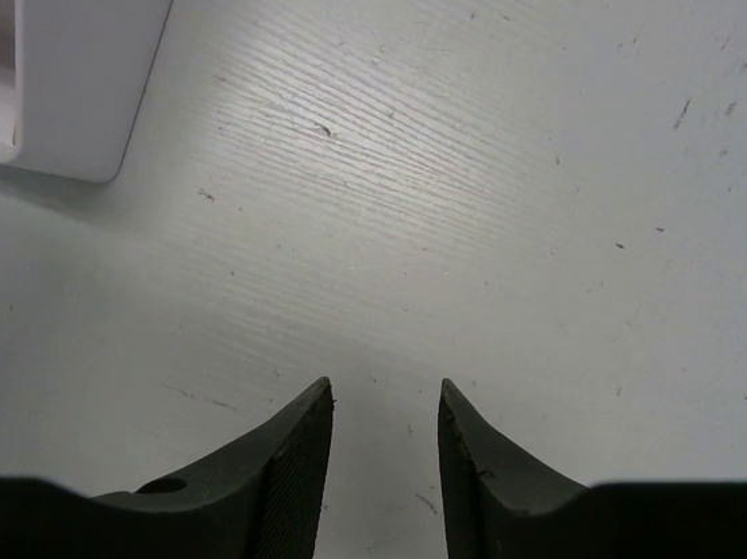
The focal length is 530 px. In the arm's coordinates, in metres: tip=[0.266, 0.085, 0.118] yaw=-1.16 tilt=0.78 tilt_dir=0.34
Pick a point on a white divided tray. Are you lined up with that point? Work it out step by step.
White divided tray: pixel (62, 66)
Going straight down, the gripper lands at: (377, 341)
Offset right in the picture ≈ -0.105 m
Offset up in the picture ≈ 0.099 m
Picture right, in the arm's axes = (cos(yaw), sin(yaw)) = (cos(-1.16), sin(-1.16)) = (0.399, -0.917)
Picture up, in the arm's axes = (-sin(yaw), cos(yaw)) = (0.917, 0.399)
Move = offset right × picture right + offset up × picture up = -0.105 × (0.399, -0.917) + 0.099 × (0.917, 0.399) = (0.049, 0.136) m
Target = tip + move = (0.266, 0.085) + (0.049, 0.136) = (0.315, 0.221) m
Distance to move = √(0.049² + 0.136²) = 0.145 m
Lined up (within 0.02 m)? 0.145 ≥ 0.02, so no
